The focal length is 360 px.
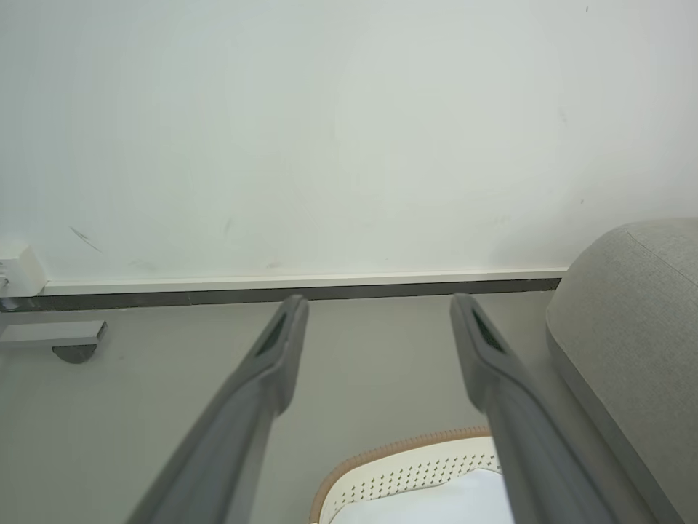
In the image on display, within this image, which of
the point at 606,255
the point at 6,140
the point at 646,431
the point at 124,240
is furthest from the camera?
the point at 124,240

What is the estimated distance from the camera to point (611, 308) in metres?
0.50

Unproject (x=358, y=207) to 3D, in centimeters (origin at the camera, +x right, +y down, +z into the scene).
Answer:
(2.2, -10.9, 72.6)

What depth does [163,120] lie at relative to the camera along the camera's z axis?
1.970 ft

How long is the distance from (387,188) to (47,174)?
0.60 m

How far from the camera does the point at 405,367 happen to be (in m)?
0.69

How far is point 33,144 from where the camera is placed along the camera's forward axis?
0.60 m

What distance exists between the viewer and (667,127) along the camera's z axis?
0.69 meters

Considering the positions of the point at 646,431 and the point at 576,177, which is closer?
the point at 646,431

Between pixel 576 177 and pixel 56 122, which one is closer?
pixel 56 122

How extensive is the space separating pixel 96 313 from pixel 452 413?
753 mm

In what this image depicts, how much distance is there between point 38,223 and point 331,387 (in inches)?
24.37

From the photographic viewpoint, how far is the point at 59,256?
0.71m

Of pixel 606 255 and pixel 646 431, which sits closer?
pixel 646 431

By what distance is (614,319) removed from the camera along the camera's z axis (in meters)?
0.50

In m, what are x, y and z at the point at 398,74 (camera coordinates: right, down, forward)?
(0.083, -0.311, 0.596)

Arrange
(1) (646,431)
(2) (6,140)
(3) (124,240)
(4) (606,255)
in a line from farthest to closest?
(3) (124,240) > (2) (6,140) > (4) (606,255) > (1) (646,431)

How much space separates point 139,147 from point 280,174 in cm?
23.4

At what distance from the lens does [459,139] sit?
66.5 cm

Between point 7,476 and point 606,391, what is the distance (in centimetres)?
89.8

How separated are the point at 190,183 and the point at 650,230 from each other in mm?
766

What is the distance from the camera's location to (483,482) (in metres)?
0.46

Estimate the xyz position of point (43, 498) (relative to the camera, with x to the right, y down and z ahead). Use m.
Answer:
(-0.423, 0.328, 0.480)
